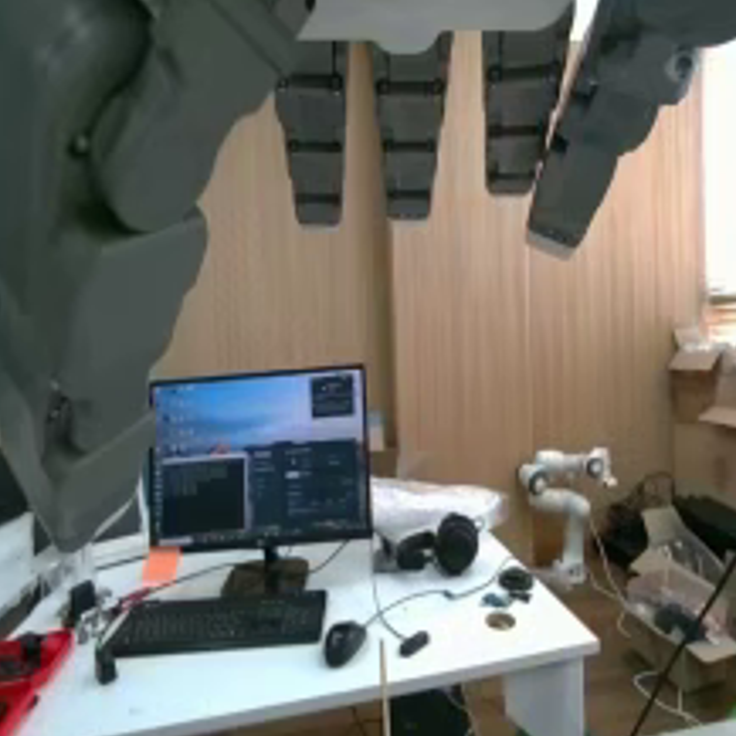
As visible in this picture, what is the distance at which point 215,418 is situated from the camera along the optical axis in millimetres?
1182

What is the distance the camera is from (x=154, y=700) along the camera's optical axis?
818 mm

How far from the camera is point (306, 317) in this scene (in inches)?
114.24

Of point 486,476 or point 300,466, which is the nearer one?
point 300,466

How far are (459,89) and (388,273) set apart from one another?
93.3cm

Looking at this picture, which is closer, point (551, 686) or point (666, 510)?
point (551, 686)

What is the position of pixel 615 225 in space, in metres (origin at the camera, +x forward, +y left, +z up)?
(3.061, -1.659, 0.719)

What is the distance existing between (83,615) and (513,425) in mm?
2404

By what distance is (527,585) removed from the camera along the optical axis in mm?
1065

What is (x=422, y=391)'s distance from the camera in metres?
2.781

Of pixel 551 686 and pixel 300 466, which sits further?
pixel 300 466

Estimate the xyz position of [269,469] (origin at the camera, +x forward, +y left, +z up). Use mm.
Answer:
(1168, 245, -192)

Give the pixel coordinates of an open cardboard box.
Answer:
[693,642]

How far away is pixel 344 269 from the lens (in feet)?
9.604

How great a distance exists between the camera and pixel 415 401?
2776 mm

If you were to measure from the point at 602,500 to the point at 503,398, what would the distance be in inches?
37.03

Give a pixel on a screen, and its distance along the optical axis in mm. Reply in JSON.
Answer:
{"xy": [262, 456], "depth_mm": 1172}

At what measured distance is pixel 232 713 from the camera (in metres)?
0.778

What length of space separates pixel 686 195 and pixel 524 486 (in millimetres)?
1936

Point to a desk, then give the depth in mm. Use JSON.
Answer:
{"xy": [500, 669], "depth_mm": 845}
